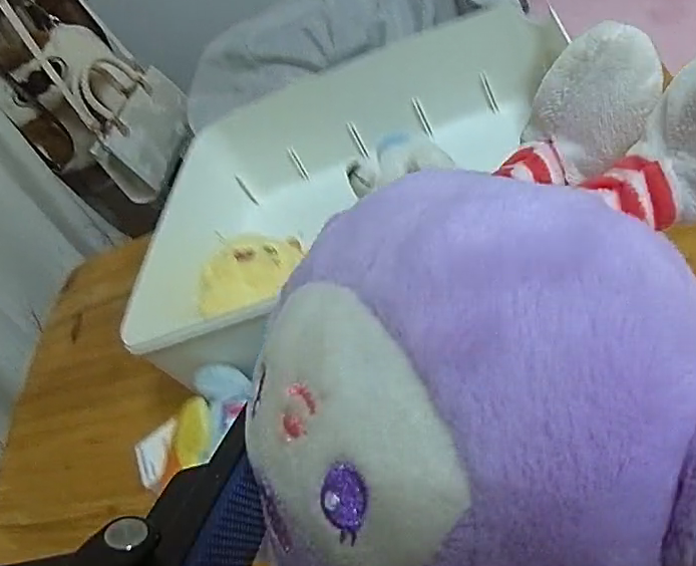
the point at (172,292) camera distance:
0.43 meters.
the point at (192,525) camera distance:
0.08 meters.
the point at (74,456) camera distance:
0.47 meters.
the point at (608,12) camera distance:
0.72 meters.
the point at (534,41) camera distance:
0.44 meters.
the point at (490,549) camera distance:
0.06 meters.
